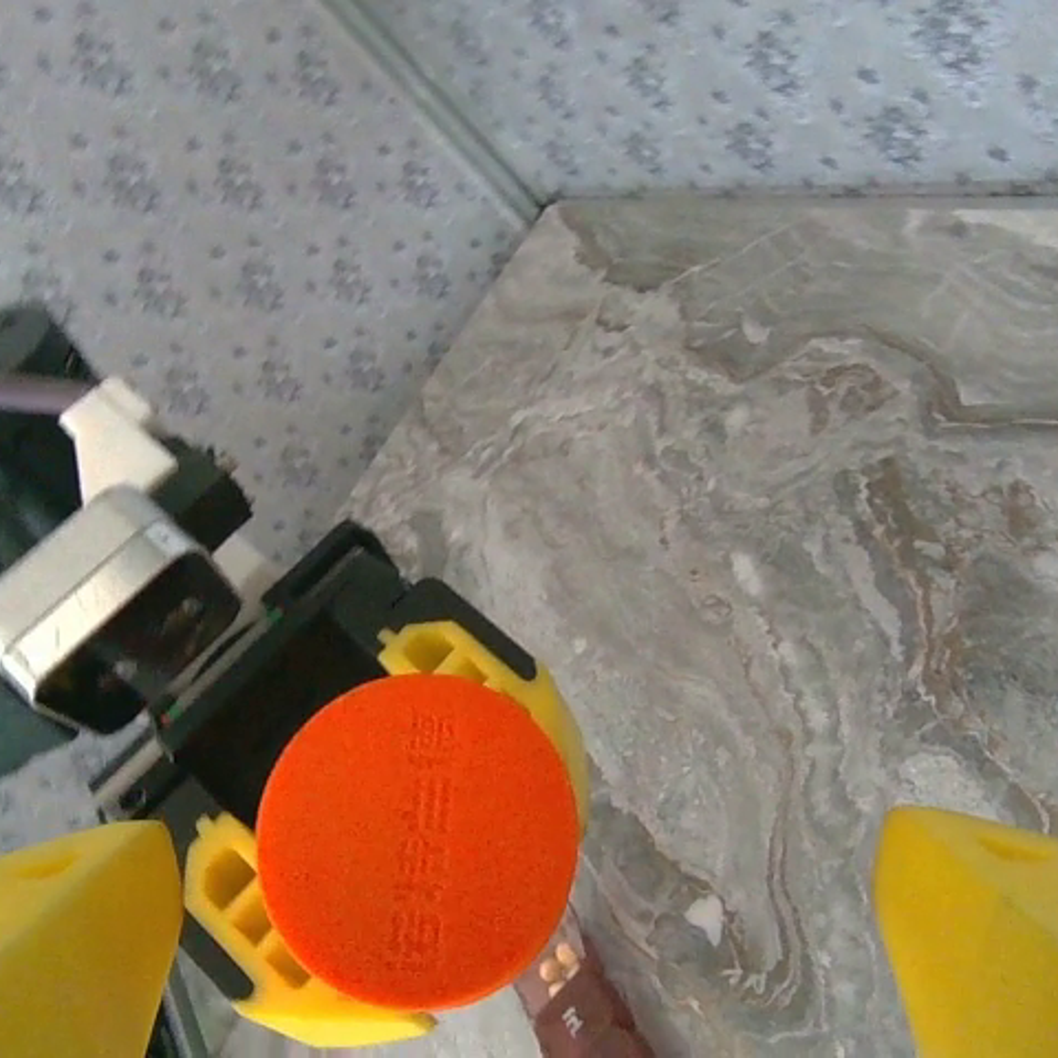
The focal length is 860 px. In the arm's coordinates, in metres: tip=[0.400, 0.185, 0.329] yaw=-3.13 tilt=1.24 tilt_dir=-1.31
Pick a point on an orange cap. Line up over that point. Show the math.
Orange cap: pixel (417, 810)
Going straight down, the gripper lands: below the image
Gap right in the image ≈ -0.033 m
Gap up in the image ≈ 0.020 m
Image right, in the arm's axes = (cos(yaw), sin(yaw)) = (cos(-3.13), sin(-3.13)) = (-1.000, -0.012)
Image up, in the arm's axes = (-sin(yaw), cos(yaw)) = (0.012, -1.000)
Move = gap right · image right + gap up · image up = -0.033 · (-1.000, -0.012) + 0.020 · (0.012, -1.000) = (0.033, -0.020) m
Goal = tip + move = (0.400, 0.185) + (0.033, -0.020) = (0.433, 0.165) m
Length of the move = √(0.033² + (-0.020)²) = 0.039 m
Already lined up (within 0.02 m)? 0.039 ≥ 0.02, so no
